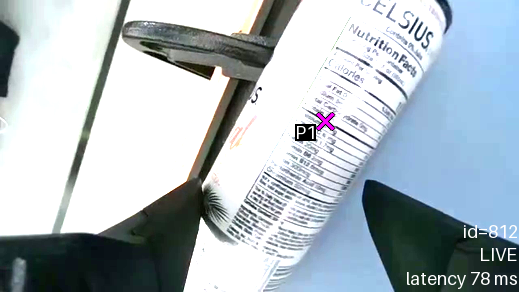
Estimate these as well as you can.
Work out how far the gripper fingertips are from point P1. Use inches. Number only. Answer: 1.5
